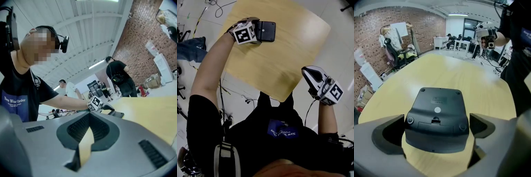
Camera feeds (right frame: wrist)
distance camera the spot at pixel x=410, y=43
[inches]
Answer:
60.6 inches.
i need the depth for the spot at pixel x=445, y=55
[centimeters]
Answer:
234.1 centimeters.
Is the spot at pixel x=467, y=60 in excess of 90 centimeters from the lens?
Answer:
Yes.
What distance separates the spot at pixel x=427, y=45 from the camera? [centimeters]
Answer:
244.5 centimeters.
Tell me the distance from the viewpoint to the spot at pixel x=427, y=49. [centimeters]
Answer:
259.2 centimeters.
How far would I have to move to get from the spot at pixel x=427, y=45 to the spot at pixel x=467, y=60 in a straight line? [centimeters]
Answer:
237.4 centimeters.
